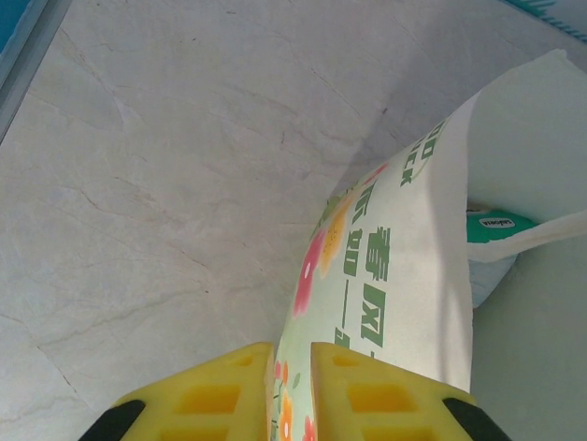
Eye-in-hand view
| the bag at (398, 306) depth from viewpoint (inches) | 4.3 |
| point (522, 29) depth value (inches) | 17.1 |
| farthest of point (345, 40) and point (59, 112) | point (345, 40) |
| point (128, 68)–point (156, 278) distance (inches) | 7.6 |
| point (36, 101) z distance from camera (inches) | 12.4 |
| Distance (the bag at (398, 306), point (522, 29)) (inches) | 18.7 |
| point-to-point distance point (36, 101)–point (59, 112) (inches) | 0.8 |
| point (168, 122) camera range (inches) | 13.3 |
